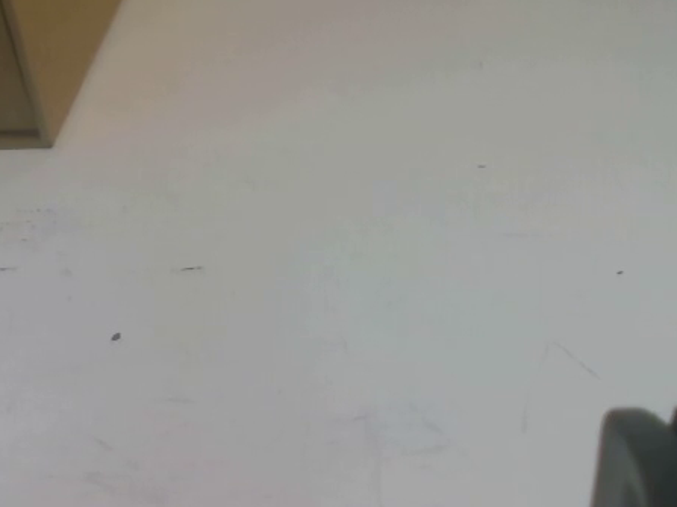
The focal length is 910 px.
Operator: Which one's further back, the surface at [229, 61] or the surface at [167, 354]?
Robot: the surface at [229, 61]
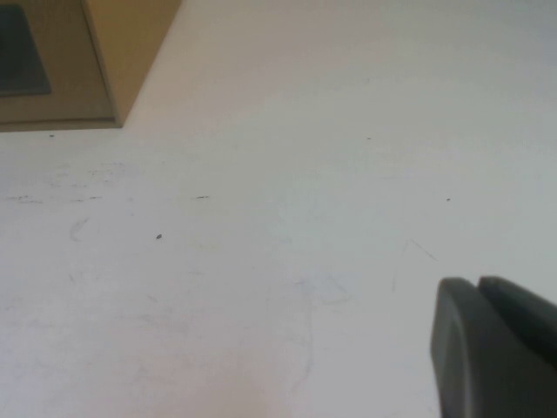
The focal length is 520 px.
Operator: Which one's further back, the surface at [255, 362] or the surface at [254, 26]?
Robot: the surface at [254, 26]
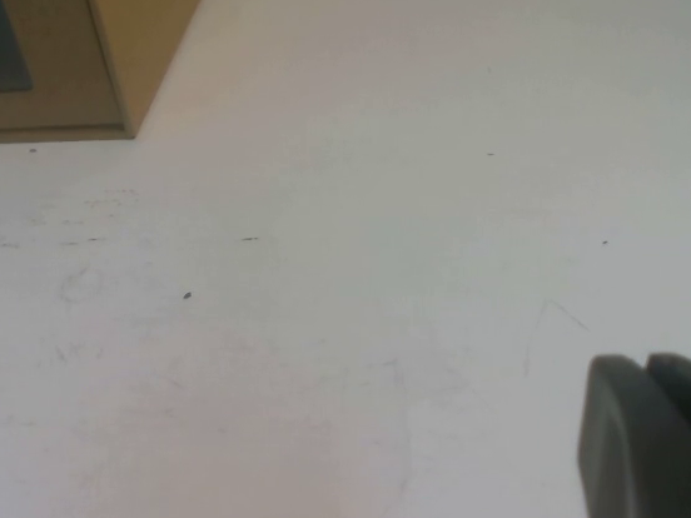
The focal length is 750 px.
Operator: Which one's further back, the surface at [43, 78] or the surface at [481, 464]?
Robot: the surface at [43, 78]
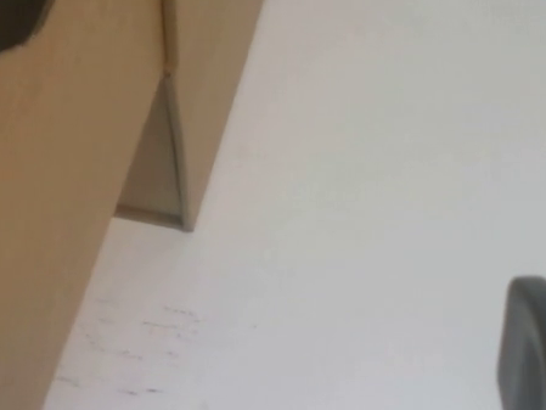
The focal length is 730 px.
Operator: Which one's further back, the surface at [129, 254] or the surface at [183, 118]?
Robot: the surface at [129, 254]
